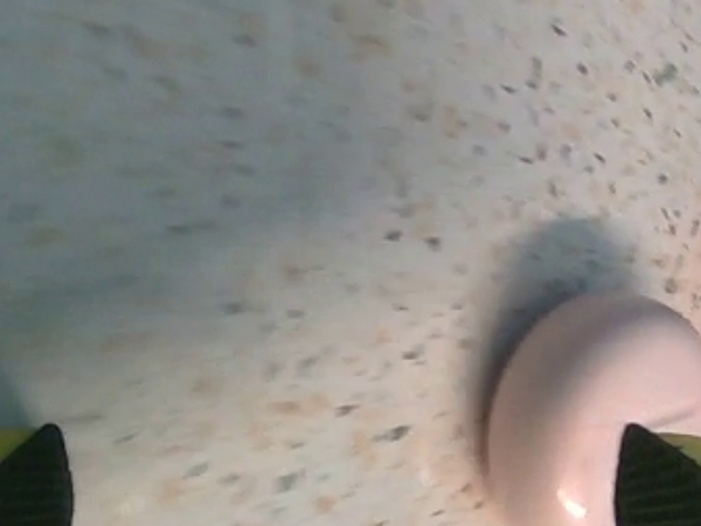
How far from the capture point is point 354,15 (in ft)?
0.398

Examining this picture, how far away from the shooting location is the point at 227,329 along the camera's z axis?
116 millimetres

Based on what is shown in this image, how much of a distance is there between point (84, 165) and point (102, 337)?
0.88 inches

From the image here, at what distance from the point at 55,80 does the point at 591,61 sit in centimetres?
10.0

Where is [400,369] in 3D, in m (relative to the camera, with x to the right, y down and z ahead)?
(0.008, 0.017, 0.134)

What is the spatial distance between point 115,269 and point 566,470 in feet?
0.251

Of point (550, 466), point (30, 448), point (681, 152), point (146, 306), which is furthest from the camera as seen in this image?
point (681, 152)

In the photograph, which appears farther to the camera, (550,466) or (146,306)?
(550,466)

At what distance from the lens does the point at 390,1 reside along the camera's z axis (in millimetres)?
124

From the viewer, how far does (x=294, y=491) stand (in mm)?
125

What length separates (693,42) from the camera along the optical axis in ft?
0.557

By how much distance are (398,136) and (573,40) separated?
0.045 meters

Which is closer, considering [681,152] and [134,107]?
[134,107]

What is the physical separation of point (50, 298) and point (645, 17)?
12.5cm

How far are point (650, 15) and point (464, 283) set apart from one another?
0.071 meters

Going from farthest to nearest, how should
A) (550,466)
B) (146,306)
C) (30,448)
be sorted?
1. (550,466)
2. (146,306)
3. (30,448)

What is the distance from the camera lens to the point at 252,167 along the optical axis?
4.51 inches

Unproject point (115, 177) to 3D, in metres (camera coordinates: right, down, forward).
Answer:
(-0.030, -0.011, 0.104)

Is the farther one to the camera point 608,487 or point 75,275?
point 608,487

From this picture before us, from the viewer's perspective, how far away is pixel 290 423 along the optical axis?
123mm

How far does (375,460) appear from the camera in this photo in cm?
13.3

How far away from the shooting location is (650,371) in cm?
13.8

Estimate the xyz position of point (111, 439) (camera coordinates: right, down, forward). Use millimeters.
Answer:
(-31, 23, 108)
